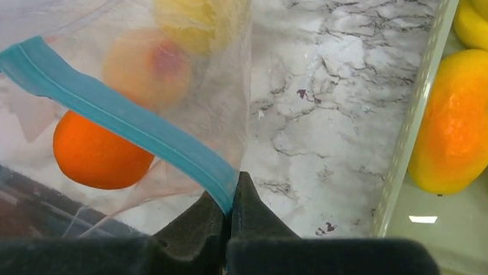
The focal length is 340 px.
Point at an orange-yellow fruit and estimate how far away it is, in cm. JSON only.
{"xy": [456, 139], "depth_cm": 25.7}
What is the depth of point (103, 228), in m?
0.41
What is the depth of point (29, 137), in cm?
41.7
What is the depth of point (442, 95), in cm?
26.1
